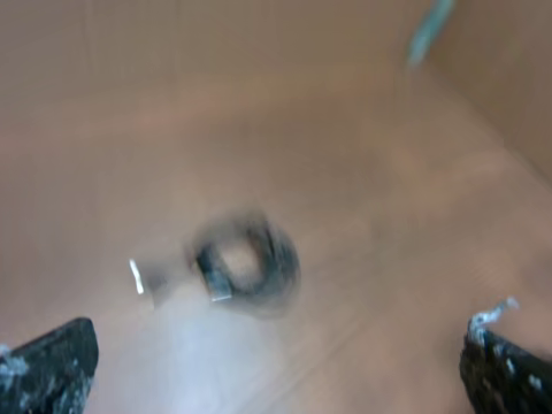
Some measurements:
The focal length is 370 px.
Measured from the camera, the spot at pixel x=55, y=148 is 0.59 m away.
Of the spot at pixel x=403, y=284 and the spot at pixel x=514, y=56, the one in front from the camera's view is the spot at pixel x=403, y=284.
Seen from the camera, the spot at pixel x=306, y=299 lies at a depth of 0.56 m.
